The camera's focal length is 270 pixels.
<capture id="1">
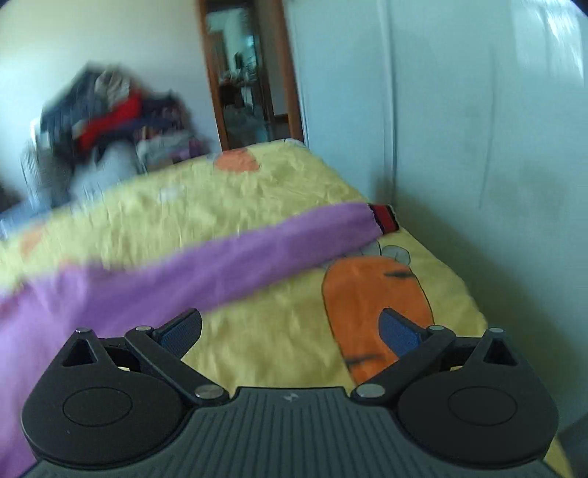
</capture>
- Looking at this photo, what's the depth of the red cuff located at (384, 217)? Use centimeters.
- Around 28.4 cm.
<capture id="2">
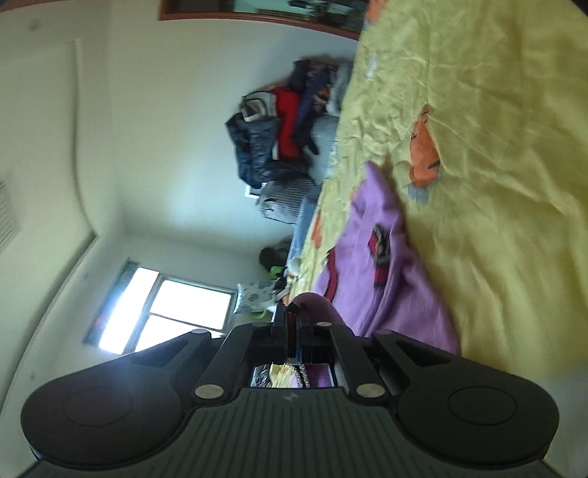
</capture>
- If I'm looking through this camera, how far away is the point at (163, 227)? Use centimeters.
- Around 317.6 cm.
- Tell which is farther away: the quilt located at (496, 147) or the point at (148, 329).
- The point at (148, 329).
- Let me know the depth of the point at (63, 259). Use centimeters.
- Around 215.5 cm.
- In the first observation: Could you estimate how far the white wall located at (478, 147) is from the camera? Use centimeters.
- Around 38.6 cm.
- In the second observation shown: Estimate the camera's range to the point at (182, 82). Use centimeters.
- Around 207.5 cm.
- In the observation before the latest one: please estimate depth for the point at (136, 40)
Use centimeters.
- Around 148.2 cm.
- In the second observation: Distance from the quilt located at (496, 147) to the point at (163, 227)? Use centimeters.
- Around 351.8 cm.
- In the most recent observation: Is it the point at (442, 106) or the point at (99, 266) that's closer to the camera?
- The point at (442, 106).
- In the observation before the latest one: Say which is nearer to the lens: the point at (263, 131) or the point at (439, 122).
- The point at (439, 122).
